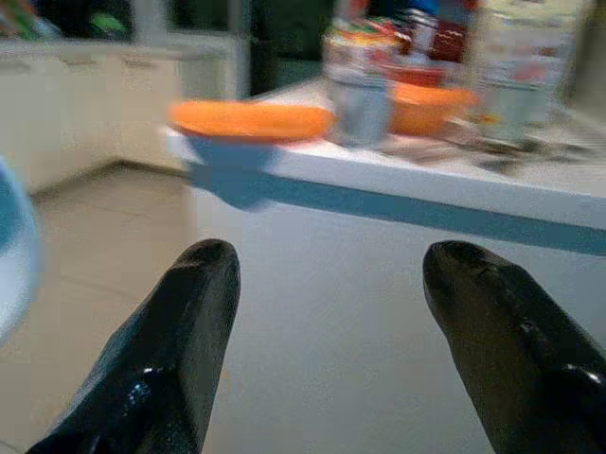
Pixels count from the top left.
[request] Along the viewing direction, how far away is the spot at (433,195)?
[a] 0.417 m
[b] 0.207 m
[c] 0.592 m
[d] 0.294 m
[reply] [a] 0.417 m
[request] The spot at (130,331) further away than the spot at (507,123)?
[a] Yes
[b] No
[reply] [b] No
[request] If you measured from the camera, would the spot at (536,61) or the spot at (457,332) be closer?
[a] the spot at (457,332)
[b] the spot at (536,61)
[reply] [a] the spot at (457,332)
[request] Is the spot at (524,245) less than 0.2 m from the camera?
[a] Yes
[b] No
[reply] [b] No
[request] distance camera the spot at (204,254)
[a] 0.154 m
[b] 0.088 m
[reply] [b] 0.088 m
[request] Estimate, in the real 3D scene, the distance from the spot at (130,331) to the spot at (457,332).
[a] 0.023 m
[b] 0.033 m
[c] 0.068 m
[d] 0.047 m
[reply] [c] 0.068 m
[request] what's the real distance the spot at (507,123) to the spot at (433,195)
[a] 0.418 m
[b] 0.747 m
[c] 0.131 m
[d] 0.234 m
[reply] [d] 0.234 m
